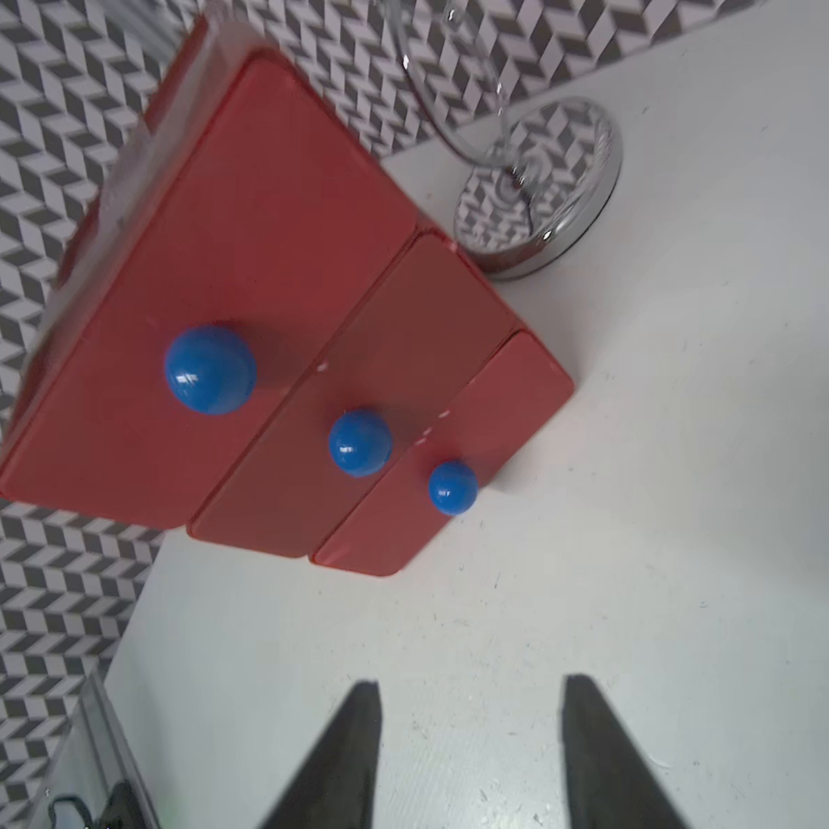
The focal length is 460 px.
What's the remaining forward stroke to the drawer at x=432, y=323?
Around 0.156m.

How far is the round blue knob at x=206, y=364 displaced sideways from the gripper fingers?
Left by 0.085m.

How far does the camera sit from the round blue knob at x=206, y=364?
Around 0.166m.

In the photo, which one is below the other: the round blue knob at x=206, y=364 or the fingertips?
The fingertips.

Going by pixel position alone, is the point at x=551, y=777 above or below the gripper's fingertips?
Below.

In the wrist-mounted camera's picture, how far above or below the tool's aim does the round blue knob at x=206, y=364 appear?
Up by 0.032m.

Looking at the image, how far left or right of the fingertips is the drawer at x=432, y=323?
Left by 0.004m.

